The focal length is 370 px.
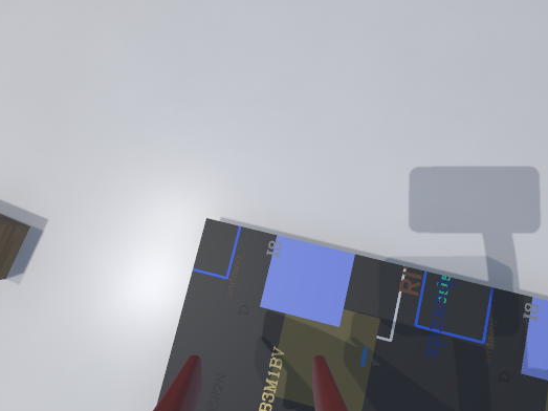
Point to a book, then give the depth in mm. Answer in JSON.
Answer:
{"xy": [384, 353], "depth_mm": 203}

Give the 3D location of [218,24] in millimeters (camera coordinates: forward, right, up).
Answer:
(246, -37, 120)

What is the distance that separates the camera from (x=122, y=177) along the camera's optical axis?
237mm

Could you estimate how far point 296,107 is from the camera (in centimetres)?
23.7

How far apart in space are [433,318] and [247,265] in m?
0.106

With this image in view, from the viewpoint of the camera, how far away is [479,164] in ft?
0.747

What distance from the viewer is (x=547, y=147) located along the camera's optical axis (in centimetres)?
22.7

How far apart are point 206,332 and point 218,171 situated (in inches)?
3.77

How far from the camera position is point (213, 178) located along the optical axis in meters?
0.234

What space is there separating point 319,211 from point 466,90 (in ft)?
0.398

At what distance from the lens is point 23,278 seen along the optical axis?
0.232 m

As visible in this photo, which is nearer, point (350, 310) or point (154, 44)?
point (350, 310)

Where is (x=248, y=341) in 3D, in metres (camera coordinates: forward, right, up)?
(0.207, -0.014, -0.075)

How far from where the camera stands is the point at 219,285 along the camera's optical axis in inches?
8.32

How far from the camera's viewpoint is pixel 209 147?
0.776 feet

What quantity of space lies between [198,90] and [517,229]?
8.46 inches

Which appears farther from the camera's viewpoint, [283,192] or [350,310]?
[283,192]
